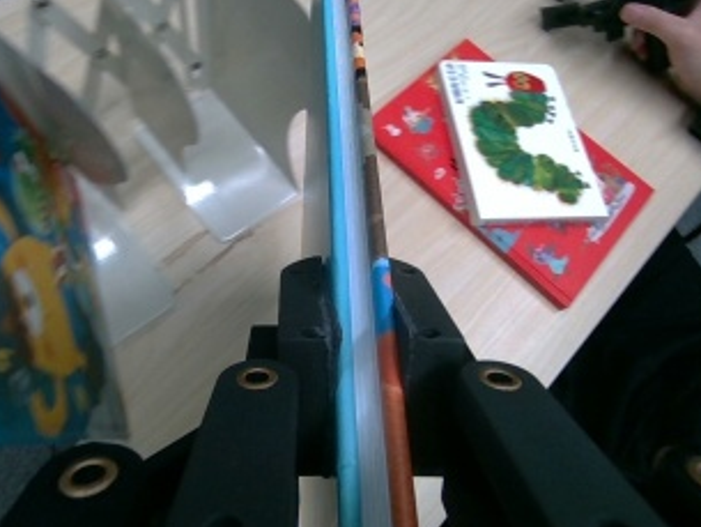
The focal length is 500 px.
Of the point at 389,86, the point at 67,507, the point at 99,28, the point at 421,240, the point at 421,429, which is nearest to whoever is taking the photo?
the point at 67,507

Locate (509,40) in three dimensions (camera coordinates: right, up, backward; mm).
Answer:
(175, 249, -573)

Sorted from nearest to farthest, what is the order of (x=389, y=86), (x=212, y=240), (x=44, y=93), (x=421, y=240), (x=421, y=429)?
(x=421, y=429), (x=44, y=93), (x=212, y=240), (x=421, y=240), (x=389, y=86)

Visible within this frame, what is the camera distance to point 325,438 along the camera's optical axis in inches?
3.16

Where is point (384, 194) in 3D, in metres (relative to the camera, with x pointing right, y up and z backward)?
(0.030, 0.063, -0.460)

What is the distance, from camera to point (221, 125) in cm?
44.6

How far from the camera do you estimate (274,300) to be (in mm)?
400

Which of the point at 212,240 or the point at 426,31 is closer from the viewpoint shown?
the point at 212,240

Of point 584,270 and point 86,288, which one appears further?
point 584,270

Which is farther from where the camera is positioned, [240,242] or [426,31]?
[426,31]

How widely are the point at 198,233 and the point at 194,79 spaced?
14.3 cm

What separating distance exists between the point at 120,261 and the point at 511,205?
335 millimetres

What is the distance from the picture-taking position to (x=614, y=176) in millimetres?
515

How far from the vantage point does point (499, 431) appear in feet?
0.204

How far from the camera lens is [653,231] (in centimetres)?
51.4

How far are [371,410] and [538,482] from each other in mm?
29

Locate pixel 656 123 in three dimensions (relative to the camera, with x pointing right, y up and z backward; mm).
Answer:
(329, 152, -571)

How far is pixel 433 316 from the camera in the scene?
8.6 centimetres

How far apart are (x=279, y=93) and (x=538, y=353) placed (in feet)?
0.984

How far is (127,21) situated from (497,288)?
352mm

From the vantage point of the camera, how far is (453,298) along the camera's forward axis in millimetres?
438

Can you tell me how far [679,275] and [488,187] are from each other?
0.301 meters

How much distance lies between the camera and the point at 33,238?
26.9cm
